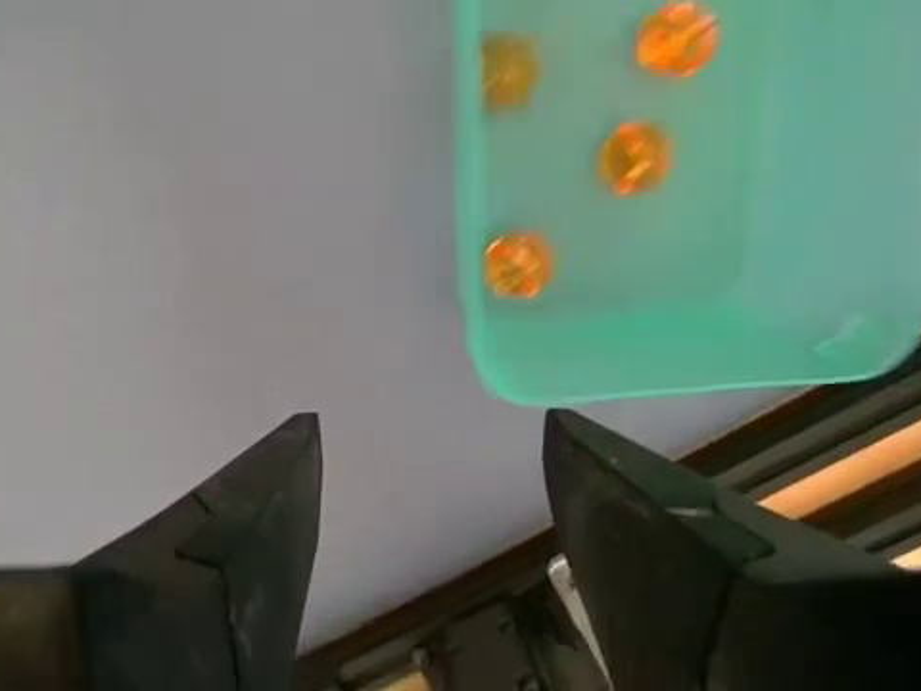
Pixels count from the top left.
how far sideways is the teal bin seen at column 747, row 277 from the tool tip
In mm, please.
right by 125 mm
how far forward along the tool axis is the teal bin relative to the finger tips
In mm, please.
123 mm
